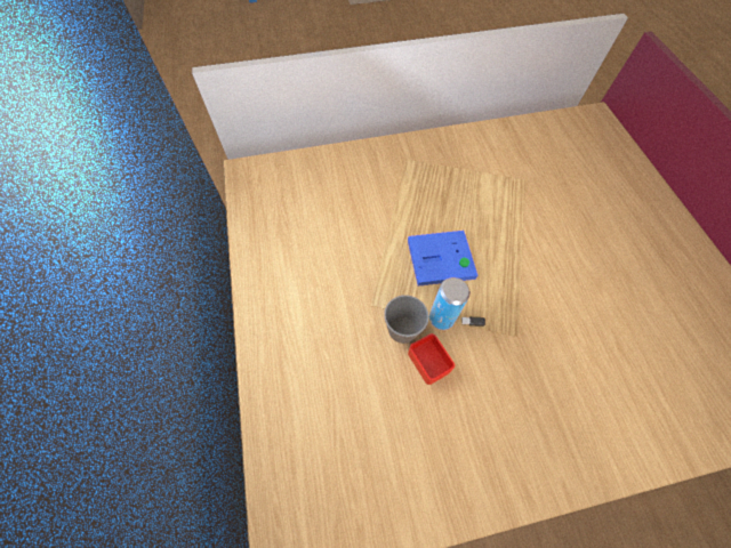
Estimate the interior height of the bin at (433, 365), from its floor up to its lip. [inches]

1.4

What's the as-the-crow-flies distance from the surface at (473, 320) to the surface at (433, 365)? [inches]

4.9

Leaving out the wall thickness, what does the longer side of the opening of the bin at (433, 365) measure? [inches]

2.8

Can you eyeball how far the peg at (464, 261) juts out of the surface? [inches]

0.3

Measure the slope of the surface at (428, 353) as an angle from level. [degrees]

0

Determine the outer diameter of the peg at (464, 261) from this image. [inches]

0.8

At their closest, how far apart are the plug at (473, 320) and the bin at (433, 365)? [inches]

2.8

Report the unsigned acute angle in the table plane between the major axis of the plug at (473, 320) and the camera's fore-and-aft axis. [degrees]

87

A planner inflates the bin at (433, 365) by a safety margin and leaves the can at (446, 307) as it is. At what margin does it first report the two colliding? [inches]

1.0

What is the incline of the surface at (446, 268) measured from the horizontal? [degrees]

0

